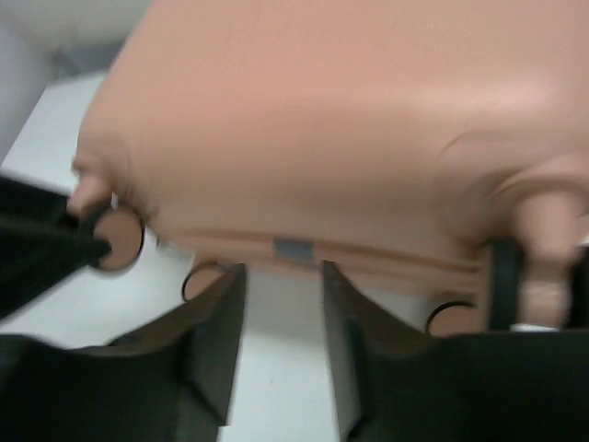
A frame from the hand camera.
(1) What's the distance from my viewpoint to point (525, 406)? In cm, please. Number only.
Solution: 2.9
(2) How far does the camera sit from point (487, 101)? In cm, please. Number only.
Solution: 17.1
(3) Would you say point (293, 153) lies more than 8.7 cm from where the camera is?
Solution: Yes
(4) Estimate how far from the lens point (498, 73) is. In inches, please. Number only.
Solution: 6.9
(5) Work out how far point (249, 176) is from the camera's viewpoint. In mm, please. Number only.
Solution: 224
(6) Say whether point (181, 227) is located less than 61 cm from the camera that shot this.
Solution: Yes
